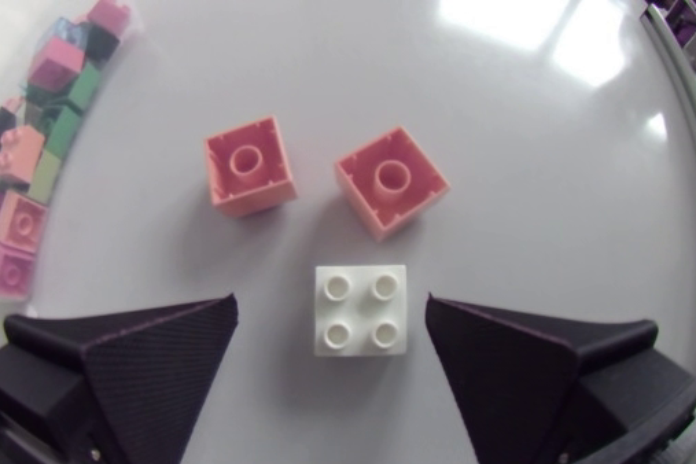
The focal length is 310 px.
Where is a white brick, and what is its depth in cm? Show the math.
Position in the image: (360, 309)
Edge pixels: (315, 310), (407, 310)
Size in the image = 407 − 315 = 92 px
Real size ≈ 3.1 cm
Distance = focal length × real size ÷ size in the image = 310 × 3.1 ÷ 92 = 10.4 cm
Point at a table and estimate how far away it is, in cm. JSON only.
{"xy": [563, 206], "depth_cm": 12.5}
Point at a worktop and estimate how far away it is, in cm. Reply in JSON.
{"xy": [563, 164], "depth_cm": 13.1}
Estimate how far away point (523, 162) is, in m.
0.13
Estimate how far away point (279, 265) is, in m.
0.13
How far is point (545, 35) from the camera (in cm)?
15.8
